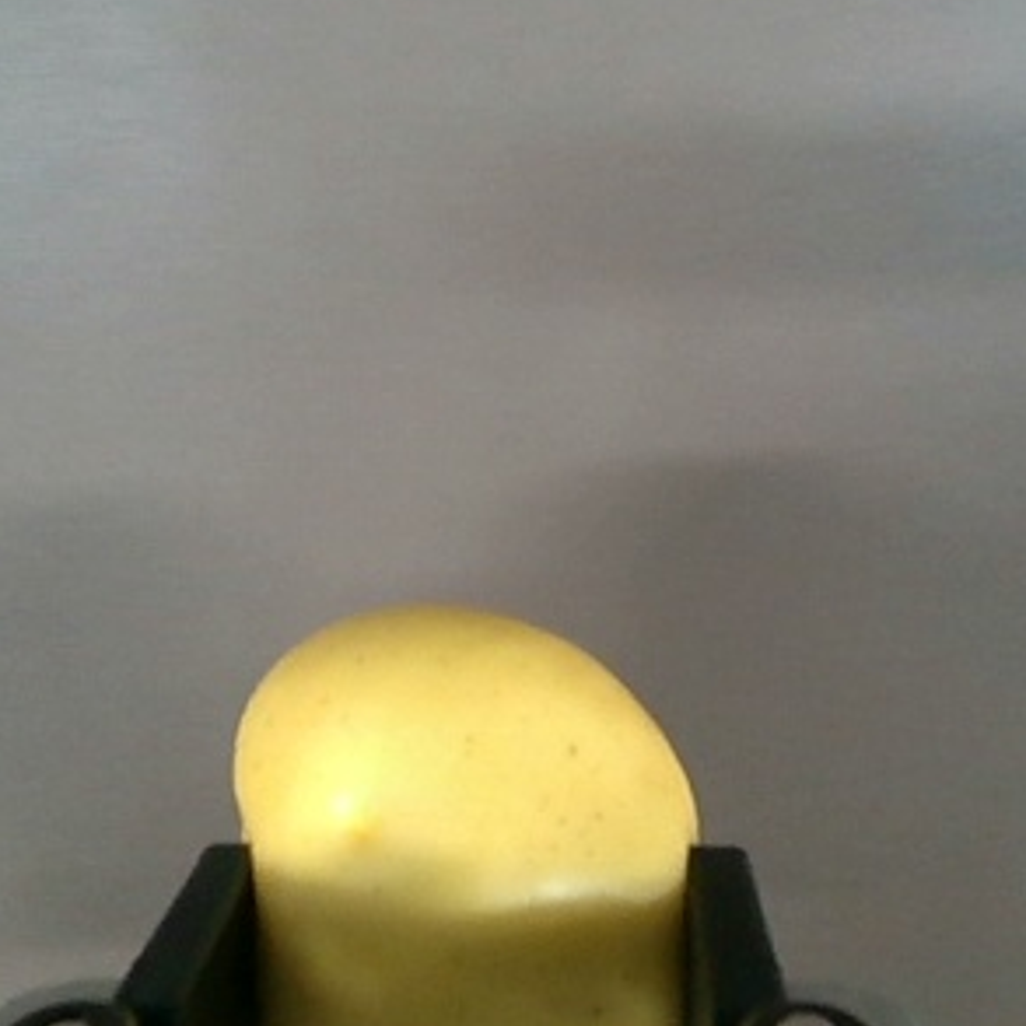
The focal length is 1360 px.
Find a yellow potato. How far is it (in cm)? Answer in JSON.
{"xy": [467, 814], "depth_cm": 13.3}
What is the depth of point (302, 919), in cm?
13.5
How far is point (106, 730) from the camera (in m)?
0.26
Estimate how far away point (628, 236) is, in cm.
25.2
